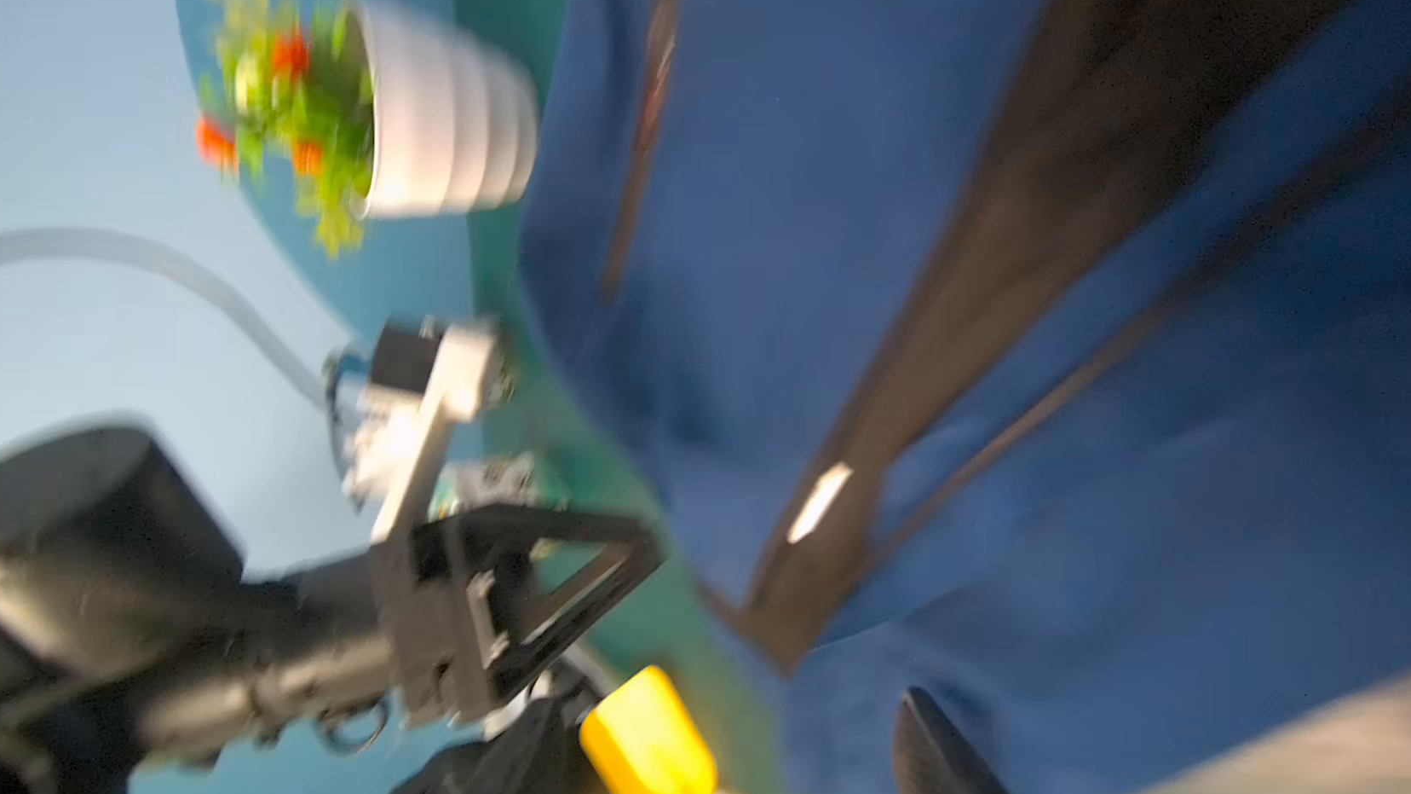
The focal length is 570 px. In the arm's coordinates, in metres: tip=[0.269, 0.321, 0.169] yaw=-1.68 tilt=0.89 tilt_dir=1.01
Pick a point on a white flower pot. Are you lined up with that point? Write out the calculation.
White flower pot: pixel (452, 108)
Going straight down, the gripper lands at: (1040, 517)
Gap right in the image: about -0.343 m
Gap up in the image: about 0.195 m
Image right, in the arm's axes = (cos(yaw), sin(yaw)) = (cos(-1.68), sin(-1.68)) = (-0.109, -0.994)
Image up, in the arm's axes = (-sin(yaw), cos(yaw)) = (0.994, -0.109)
Move = gap right * image right + gap up * image up = -0.343 * (-0.109, -0.994) + 0.195 * (0.994, -0.109) = (0.231, 0.320) m
Target = tip + move = (0.269, 0.321) + (0.231, 0.320) = (0.500, 0.641) m
Distance to move = sqrt(0.231^2 + 0.320^2) = 0.395 m
Lined up (within 0.02 m)? 0.395 >= 0.02, so no
